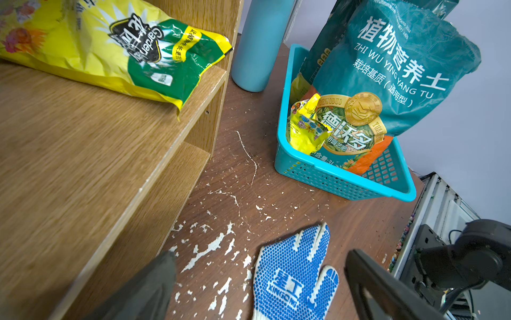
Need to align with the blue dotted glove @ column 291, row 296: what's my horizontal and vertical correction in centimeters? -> 4.8 centimetres to the right / 18.9 centimetres down
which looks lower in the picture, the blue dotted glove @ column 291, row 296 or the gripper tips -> the blue dotted glove @ column 291, row 296
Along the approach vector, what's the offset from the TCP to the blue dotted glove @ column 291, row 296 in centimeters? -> 8.1 centimetres
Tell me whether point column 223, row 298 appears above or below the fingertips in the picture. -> below
